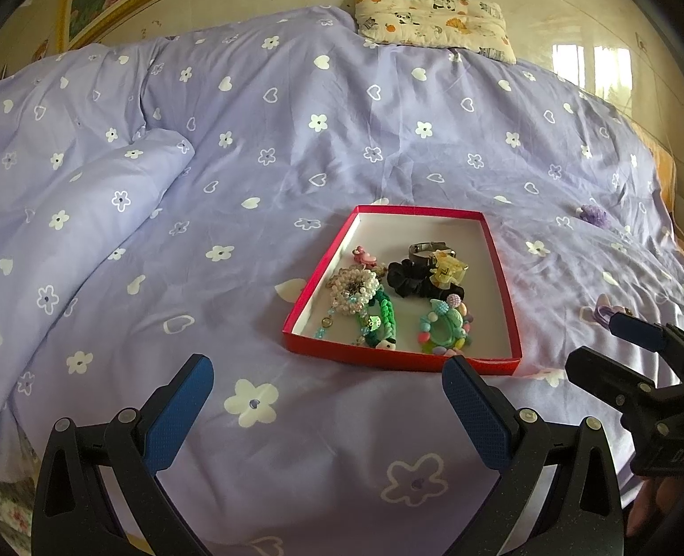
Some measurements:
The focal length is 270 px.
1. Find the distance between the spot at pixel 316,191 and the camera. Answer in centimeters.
The z-distance from the camera to the spot at pixel 316,191 is 51 cm.
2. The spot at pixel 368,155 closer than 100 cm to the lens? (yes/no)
Yes
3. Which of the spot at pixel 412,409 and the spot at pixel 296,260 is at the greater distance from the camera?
Looking at the spot at pixel 412,409 and the spot at pixel 296,260, the one further back is the spot at pixel 296,260.
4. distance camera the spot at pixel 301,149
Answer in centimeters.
The spot at pixel 301,149 has a depth from the camera of 55 cm.
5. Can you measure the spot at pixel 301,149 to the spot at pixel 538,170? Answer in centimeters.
In the real scene, the spot at pixel 301,149 and the spot at pixel 538,170 are separated by 59 cm, point to point.
